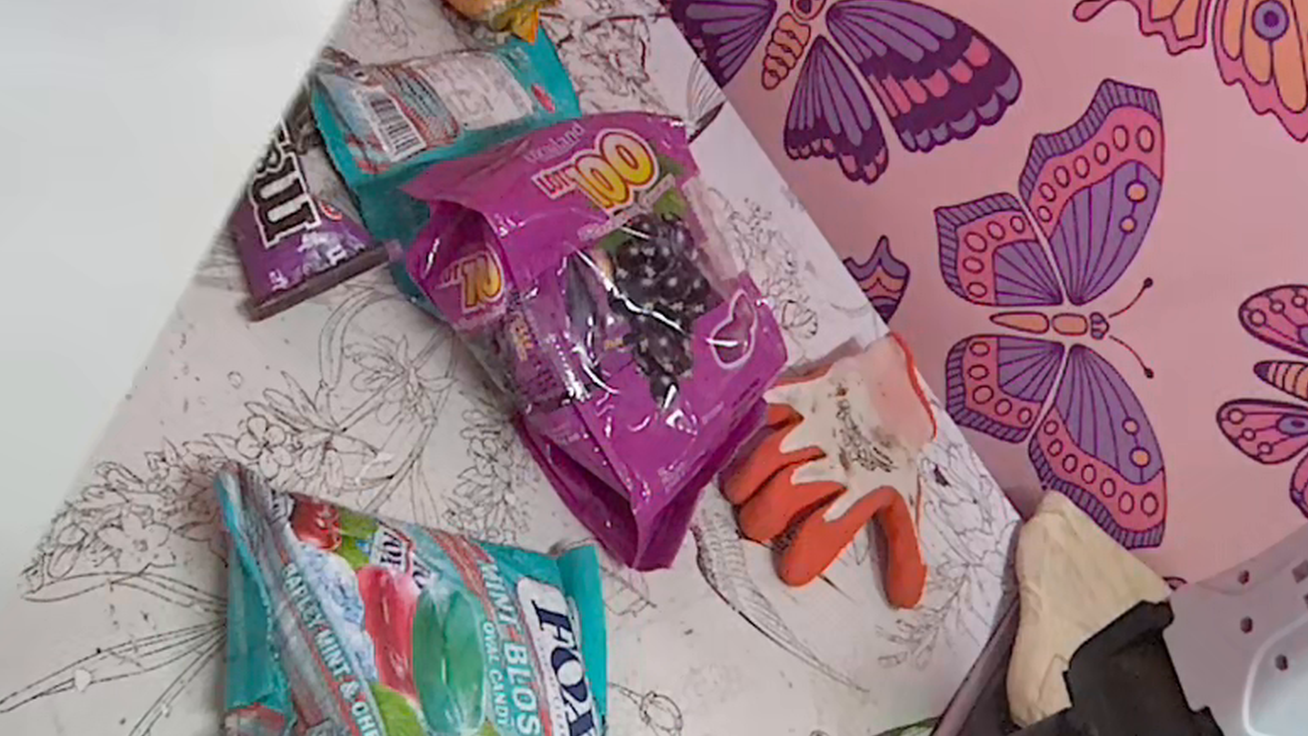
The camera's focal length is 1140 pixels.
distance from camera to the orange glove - 59.9 cm
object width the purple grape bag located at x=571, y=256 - 11.5 cm
